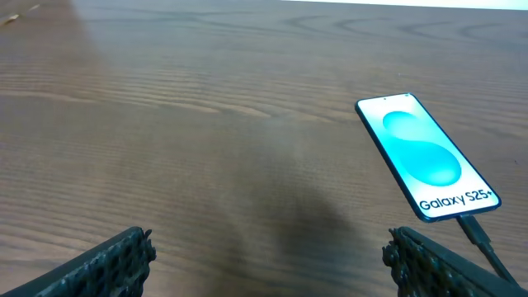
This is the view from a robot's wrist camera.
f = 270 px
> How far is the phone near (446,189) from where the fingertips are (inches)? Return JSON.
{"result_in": 8.5}
